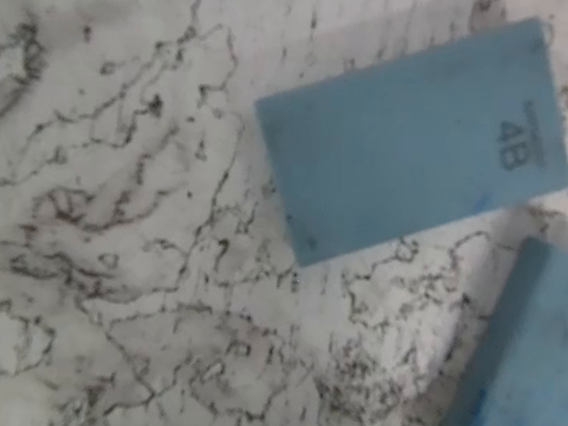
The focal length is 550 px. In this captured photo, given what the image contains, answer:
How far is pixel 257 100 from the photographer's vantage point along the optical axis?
7.8 cm

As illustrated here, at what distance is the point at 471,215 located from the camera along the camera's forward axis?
0.08 metres

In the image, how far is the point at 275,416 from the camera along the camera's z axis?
0.09 metres

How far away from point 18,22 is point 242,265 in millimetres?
47

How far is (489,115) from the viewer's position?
79 mm

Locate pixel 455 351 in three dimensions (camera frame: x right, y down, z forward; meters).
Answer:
(0.027, 0.020, 0.087)

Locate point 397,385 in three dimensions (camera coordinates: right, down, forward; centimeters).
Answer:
(1.8, 2.5, 8.8)

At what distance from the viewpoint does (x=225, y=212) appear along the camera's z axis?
0.274 ft

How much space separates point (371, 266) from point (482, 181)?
0.02 metres

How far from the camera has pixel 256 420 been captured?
89mm

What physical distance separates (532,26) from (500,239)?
3.0 centimetres

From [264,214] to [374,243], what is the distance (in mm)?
17

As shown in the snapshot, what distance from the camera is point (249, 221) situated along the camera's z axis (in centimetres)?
8.4

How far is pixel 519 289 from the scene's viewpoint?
84 mm

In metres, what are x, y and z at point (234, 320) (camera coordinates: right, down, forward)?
(-0.008, 0.016, 0.087)

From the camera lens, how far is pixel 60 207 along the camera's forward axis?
0.08 meters

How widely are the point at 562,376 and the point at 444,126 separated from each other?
4.0cm

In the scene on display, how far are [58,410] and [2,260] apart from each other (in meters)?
0.02
